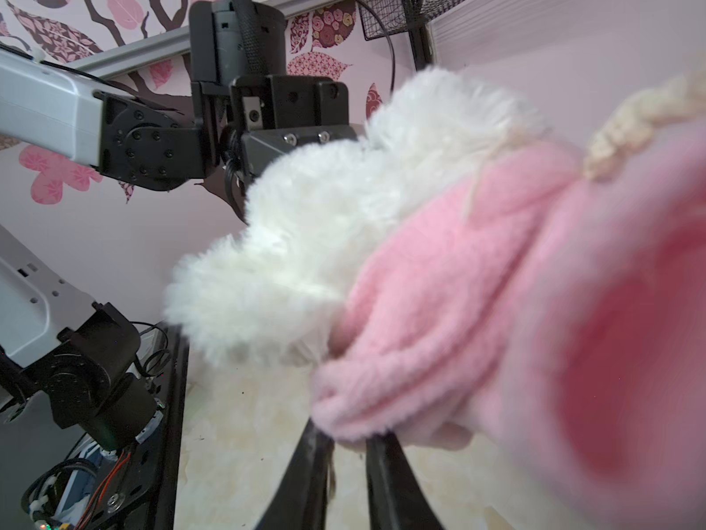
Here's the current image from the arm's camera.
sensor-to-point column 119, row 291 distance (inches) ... 23.3
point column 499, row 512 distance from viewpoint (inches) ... 8.0
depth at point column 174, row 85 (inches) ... 21.1
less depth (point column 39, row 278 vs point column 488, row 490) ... point column 488, row 490
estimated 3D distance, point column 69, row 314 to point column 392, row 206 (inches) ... 14.0
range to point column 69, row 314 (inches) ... 11.2
